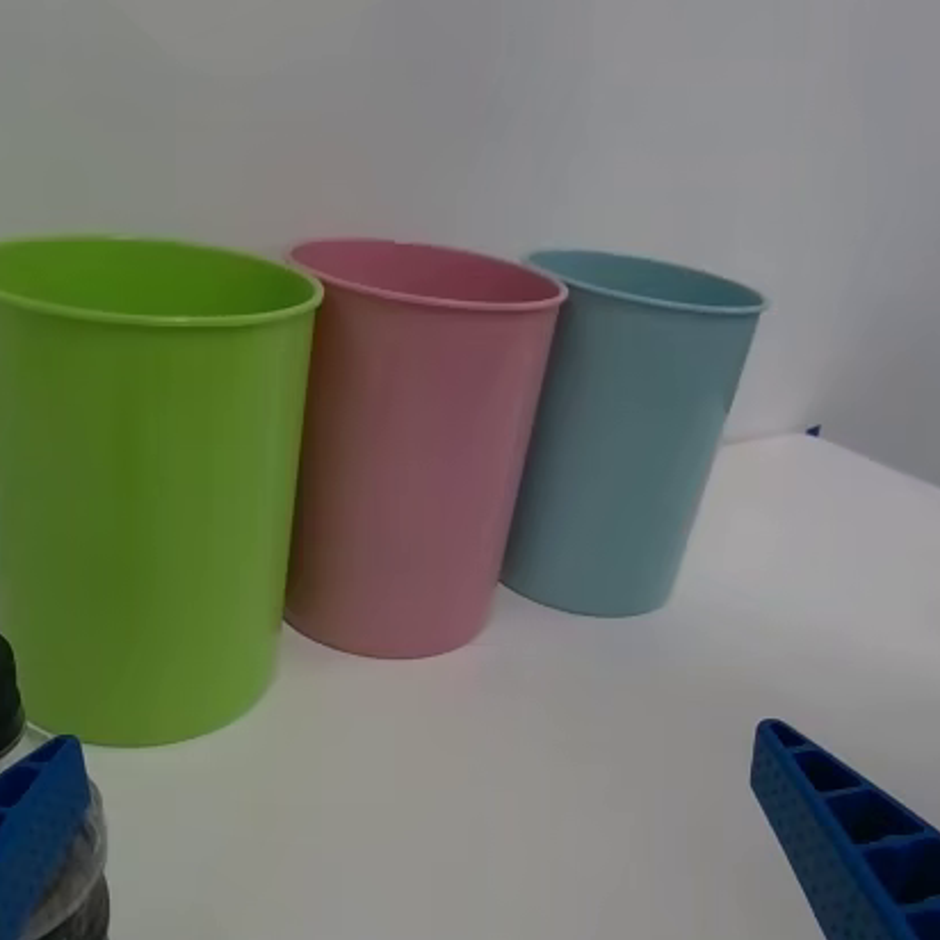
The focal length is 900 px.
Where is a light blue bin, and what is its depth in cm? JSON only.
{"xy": [637, 393], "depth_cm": 57.1}
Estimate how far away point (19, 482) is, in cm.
39.7
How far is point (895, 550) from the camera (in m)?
0.823
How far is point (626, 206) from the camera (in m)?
0.716
